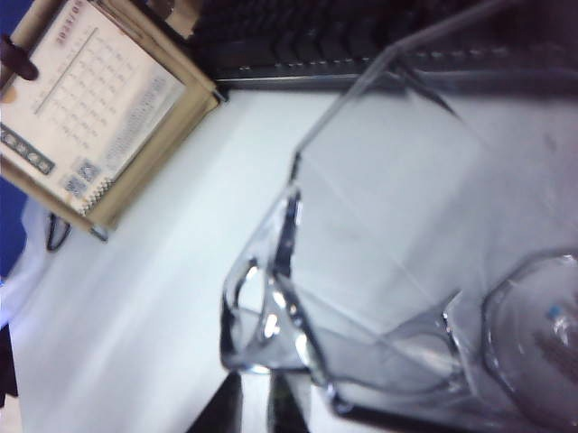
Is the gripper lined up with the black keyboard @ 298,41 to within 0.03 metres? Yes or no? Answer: No.
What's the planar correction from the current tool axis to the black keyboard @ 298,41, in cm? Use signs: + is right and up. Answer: (0.7, 4.0)
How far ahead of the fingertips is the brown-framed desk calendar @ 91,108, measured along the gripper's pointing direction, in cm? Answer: 29.8
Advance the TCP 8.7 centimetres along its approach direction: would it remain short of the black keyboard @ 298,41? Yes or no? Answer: Yes.
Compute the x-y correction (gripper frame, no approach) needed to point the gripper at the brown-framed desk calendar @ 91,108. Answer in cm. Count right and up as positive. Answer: (-17.8, -3.0)
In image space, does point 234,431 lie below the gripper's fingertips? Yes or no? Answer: Yes.
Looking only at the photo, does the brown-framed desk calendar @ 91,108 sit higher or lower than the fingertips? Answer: Higher.
